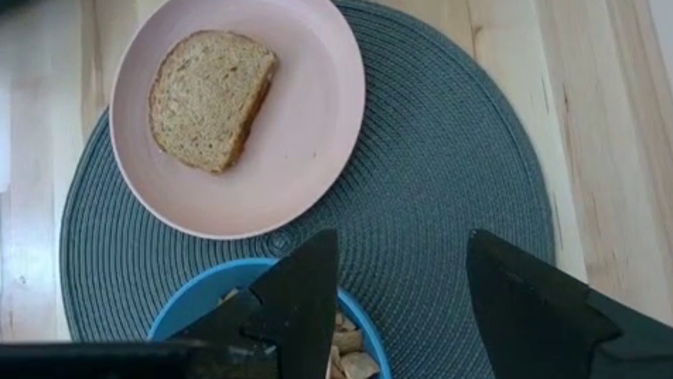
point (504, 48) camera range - 0.305 m.
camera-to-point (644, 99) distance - 0.279 m.
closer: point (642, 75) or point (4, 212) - Point (642, 75).
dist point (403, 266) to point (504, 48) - 0.164 m.
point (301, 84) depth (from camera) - 0.333 m.
